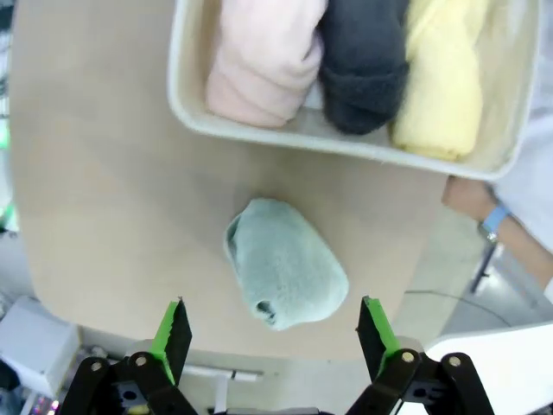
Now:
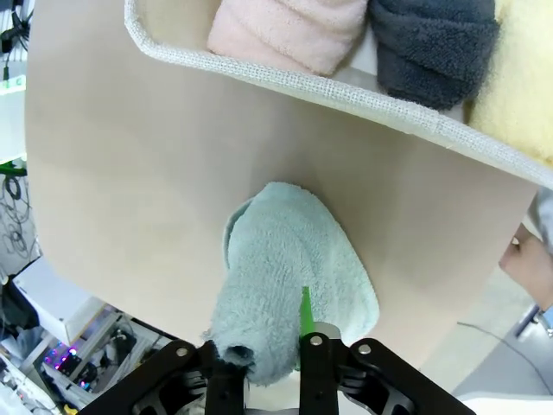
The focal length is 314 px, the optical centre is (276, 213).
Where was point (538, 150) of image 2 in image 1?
[442, 147]
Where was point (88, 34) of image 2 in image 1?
[73, 94]
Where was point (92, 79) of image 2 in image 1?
[82, 136]
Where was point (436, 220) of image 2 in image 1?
[379, 204]
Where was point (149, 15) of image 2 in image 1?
[183, 98]
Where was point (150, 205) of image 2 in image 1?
[152, 236]
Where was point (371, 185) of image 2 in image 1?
[328, 188]
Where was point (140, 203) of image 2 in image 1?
[142, 237]
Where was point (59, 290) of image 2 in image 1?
[32, 344]
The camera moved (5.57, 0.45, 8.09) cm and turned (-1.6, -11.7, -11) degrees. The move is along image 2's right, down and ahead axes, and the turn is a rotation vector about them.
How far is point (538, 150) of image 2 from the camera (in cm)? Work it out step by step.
In image 1: (442, 147)
Lens distortion: too large to triangulate
Depth ≈ 13.2 cm
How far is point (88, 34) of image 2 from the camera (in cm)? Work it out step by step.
In image 1: (73, 94)
Lens distortion: too large to triangulate
Depth ≈ 25.1 cm
